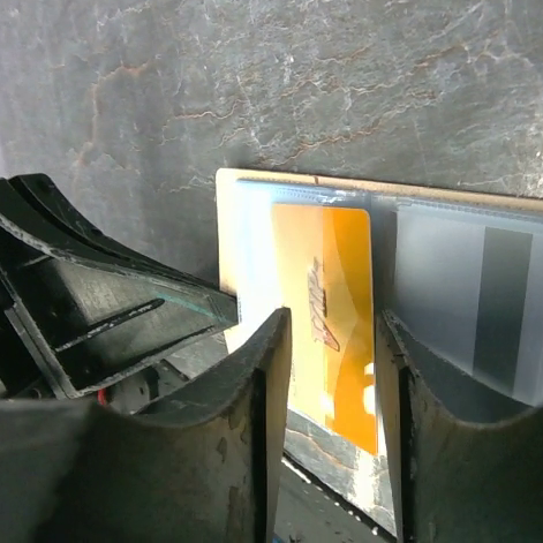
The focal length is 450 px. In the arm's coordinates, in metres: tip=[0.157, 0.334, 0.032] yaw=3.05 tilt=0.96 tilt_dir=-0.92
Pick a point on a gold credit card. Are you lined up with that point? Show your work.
Gold credit card: pixel (322, 242)
Where the gripper would land, going straight down: (358, 311)
Offset right in the image ≈ -0.015 m
Offset up in the image ≈ 0.023 m
Image right, in the arm's axes = (cos(yaw), sin(yaw)) = (cos(3.05), sin(3.05)) = (-0.996, 0.091)
Image up, in the arm's axes = (-sin(yaw), cos(yaw)) = (-0.091, -0.996)
Move = offset right × image right + offset up × image up = -0.015 × (-0.996, 0.091) + 0.023 × (-0.091, -0.996) = (0.013, -0.024) m
Goal = tip + move = (0.157, 0.334) + (0.013, -0.024) = (0.170, 0.310) m
Length of the move = √(0.013² + (-0.024)²) = 0.027 m
Lined up (within 0.02 m)? 0.027 ≥ 0.02, so no
